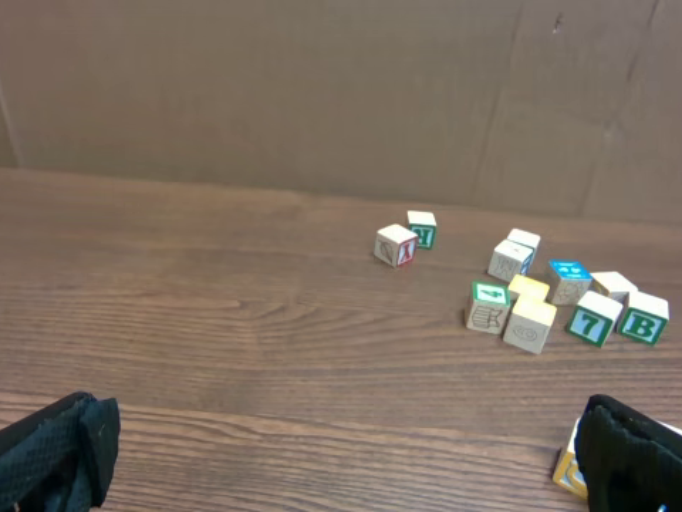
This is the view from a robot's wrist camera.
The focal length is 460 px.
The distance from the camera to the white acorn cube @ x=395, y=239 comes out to forty-six centimetres.
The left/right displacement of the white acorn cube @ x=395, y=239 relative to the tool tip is seven centimetres to the right.
